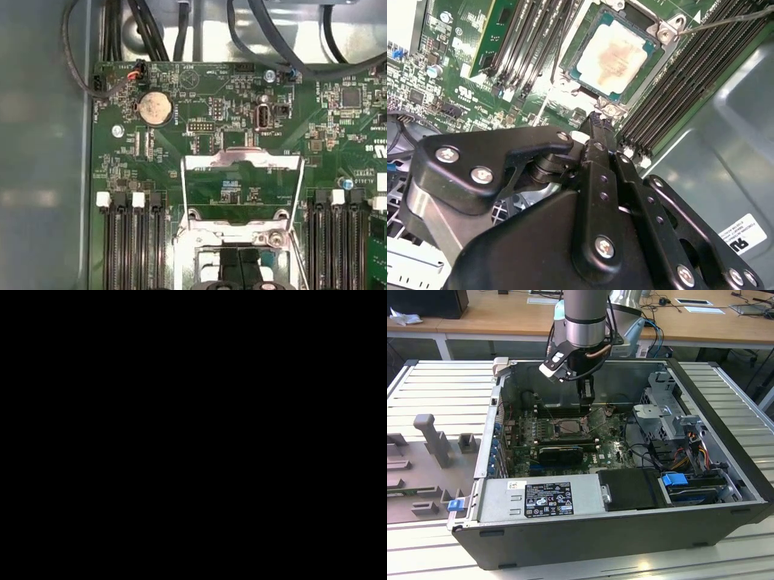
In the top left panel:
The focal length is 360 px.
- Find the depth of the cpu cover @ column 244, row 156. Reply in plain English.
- Seen from the camera, the cpu cover @ column 244, row 156 lies at a depth of 21.6 centimetres.
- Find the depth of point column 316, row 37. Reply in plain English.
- Seen from the camera, point column 316, row 37 lies at a depth of 23.0 centimetres.
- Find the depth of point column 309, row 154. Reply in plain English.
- Seen from the camera, point column 309, row 154 lies at a depth of 21.8 centimetres.
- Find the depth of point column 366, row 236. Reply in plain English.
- Seen from the camera, point column 366, row 236 lies at a depth of 20.8 centimetres.
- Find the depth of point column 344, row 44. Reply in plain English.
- Seen from the camera, point column 344, row 44 lies at a depth of 22.8 centimetres.
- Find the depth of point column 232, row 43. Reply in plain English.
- Seen from the camera, point column 232, row 43 lies at a depth of 23.3 centimetres.
